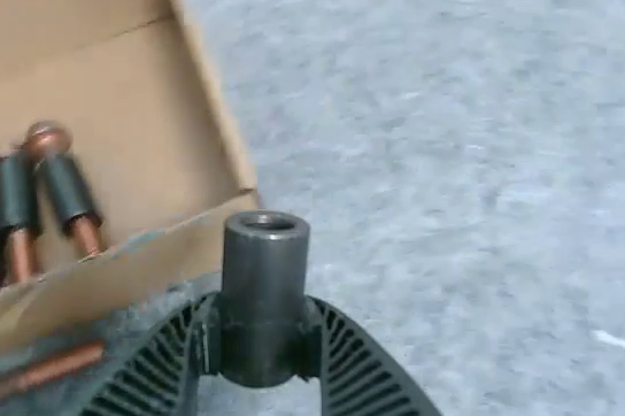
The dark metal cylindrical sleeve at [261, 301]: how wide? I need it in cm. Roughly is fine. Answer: 2
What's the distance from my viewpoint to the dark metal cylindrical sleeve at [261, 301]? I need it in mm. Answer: 110
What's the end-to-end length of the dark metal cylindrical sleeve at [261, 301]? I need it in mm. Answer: 39
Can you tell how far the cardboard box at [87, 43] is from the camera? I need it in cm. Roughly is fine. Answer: 28
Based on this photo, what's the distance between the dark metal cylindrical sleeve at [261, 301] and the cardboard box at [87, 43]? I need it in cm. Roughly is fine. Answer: 23
